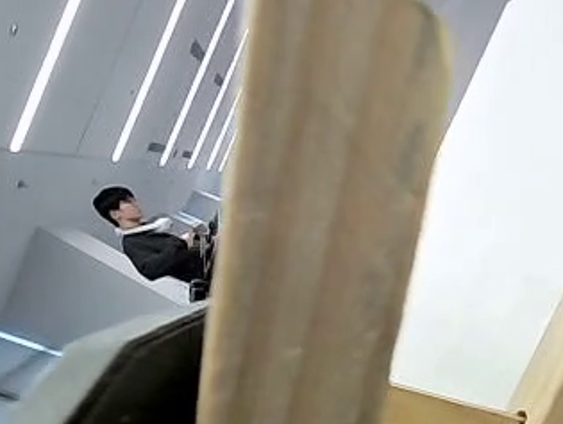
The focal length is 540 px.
Find the distance between the spot at [215, 378] and the camera.
(a) 6.1 centimetres (b) 3.0 centimetres
(a) 6.1 centimetres
Find the distance between the spot at [133, 376] and the camera.
(a) 3.1 centimetres (b) 6.8 centimetres
(b) 6.8 centimetres
Find the distance between the spot at [388, 108] and the camera.
(a) 6.3 centimetres (b) 1.8 centimetres (c) 11.9 centimetres (d) 3.4 centimetres
(a) 6.3 centimetres
Find the distance between the spot at [356, 192] and the camera.
(a) 6.2 centimetres (b) 3.3 centimetres
(a) 6.2 centimetres
Find the distance between the spot at [267, 344] and the camera.
(a) 6.1 centimetres (b) 10.9 centimetres (c) 3.4 centimetres (d) 19.6 centimetres
(a) 6.1 centimetres
